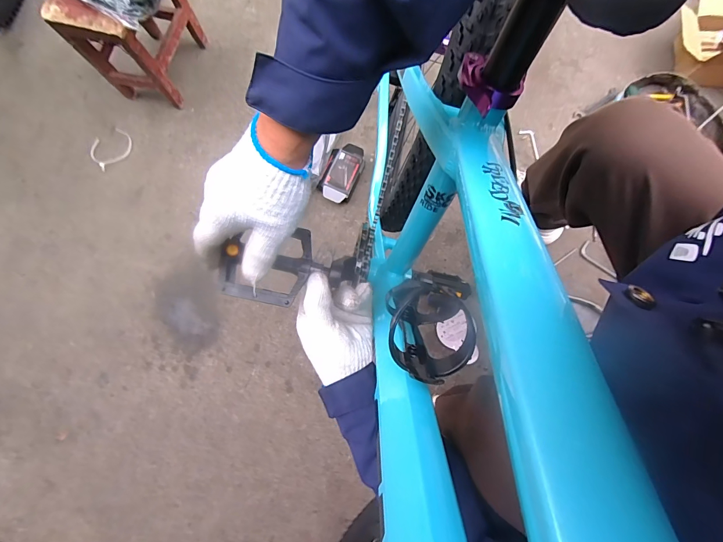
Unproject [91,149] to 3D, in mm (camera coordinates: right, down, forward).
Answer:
(-743, -334, 954)

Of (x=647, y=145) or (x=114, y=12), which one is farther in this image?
(x=114, y=12)

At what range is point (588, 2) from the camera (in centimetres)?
13.7

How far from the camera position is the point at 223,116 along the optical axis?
3.245ft

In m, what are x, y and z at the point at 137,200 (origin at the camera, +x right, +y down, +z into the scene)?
(-0.593, -0.186, 0.918)

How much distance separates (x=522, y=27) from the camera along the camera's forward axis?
23.1 cm

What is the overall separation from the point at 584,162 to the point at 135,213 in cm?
99.5

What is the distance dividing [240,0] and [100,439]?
127.5cm

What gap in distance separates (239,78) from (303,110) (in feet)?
3.231

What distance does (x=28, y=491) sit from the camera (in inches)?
30.62

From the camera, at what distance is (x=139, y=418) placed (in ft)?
2.647

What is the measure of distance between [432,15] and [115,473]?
1.026m

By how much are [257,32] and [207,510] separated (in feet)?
4.302

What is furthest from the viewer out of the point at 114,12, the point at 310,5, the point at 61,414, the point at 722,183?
the point at 61,414

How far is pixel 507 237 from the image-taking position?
0.632 feet

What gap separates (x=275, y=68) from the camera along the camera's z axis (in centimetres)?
21.5

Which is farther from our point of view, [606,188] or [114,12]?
[114,12]

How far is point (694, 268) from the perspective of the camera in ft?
0.709

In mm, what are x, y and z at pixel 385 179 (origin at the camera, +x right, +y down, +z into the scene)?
(35, -137, 522)

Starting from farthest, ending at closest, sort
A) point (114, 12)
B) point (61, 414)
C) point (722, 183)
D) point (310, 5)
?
point (61, 414) > point (114, 12) > point (722, 183) > point (310, 5)

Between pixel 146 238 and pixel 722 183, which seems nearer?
pixel 722 183

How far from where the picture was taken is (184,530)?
2.479 ft

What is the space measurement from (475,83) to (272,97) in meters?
0.154
